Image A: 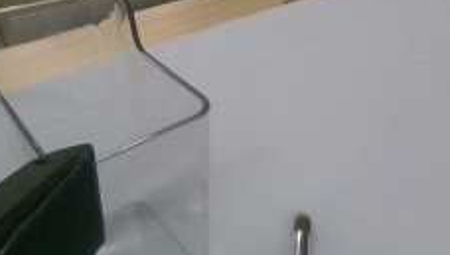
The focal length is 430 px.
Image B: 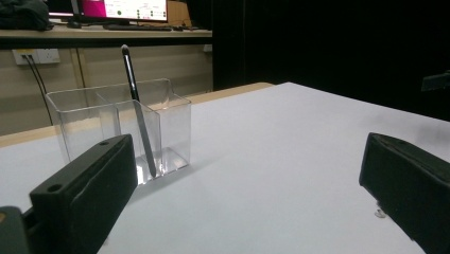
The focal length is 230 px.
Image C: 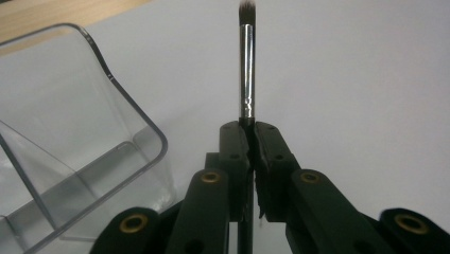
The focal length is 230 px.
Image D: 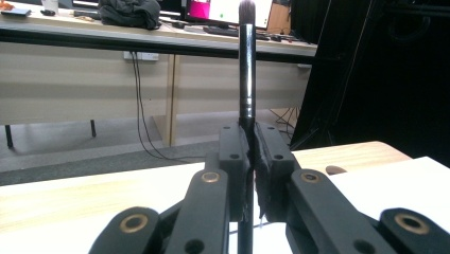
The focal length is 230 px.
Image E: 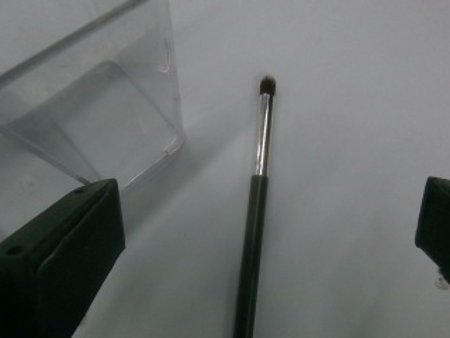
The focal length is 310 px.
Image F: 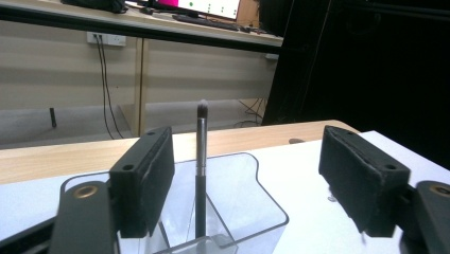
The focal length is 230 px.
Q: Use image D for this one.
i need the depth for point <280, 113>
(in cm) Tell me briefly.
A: Point <280, 113> has a depth from the camera of 221.0 cm.
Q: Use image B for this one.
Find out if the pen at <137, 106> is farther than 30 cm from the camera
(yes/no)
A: no
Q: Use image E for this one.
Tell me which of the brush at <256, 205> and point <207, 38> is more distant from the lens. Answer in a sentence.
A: Out of the brush at <256, 205> and point <207, 38>, the one further from the camera is point <207, 38>.
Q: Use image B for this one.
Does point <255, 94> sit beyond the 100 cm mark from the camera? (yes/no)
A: no
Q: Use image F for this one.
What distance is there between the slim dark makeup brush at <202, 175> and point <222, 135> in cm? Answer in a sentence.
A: The slim dark makeup brush at <202, 175> and point <222, 135> sit about 29.8 cm from each other.
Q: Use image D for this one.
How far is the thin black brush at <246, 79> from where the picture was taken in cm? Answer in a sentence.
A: Measured from the camera, the thin black brush at <246, 79> is 11.1 cm away.
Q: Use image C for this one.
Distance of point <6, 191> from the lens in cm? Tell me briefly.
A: Measured from the camera, point <6, 191> is 14.4 cm away.
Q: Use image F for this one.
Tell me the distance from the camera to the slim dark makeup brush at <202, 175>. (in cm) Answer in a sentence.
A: From the look of it, the slim dark makeup brush at <202, 175> is 16.2 cm from the camera.
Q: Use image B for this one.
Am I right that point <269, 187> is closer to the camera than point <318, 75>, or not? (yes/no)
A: yes
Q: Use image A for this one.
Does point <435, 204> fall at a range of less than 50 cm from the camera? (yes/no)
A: yes
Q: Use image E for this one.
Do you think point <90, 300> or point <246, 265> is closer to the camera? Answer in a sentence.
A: Weighing point <90, 300> against point <246, 265> for camera distance, the nearer is point <90, 300>.
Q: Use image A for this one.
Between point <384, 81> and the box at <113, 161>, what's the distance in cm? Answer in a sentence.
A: distance from point <384, 81> to the box at <113, 161> is roughly 23.8 cm
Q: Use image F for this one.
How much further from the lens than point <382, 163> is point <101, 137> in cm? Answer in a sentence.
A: The distance from the camera to point <101, 137> exceeds that to point <382, 163> by 140.2 cm.
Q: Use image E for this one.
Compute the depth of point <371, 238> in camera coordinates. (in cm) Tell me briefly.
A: The scene depth at point <371, 238> is 13.9 cm.
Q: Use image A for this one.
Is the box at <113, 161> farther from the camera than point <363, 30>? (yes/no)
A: no
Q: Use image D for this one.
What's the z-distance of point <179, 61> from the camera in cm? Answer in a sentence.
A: Seen from the camera, point <179, 61> lies at a depth of 134.5 cm.
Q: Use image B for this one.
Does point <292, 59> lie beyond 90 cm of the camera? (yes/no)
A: yes
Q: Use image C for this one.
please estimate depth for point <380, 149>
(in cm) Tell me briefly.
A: Point <380, 149> appears at a camera distance of 20.4 cm.
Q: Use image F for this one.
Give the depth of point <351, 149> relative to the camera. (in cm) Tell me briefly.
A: Point <351, 149> appears at a camera distance of 8.2 cm.
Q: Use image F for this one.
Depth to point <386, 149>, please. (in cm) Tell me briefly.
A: In camera coordinates, point <386, 149> has a depth of 50.2 cm.
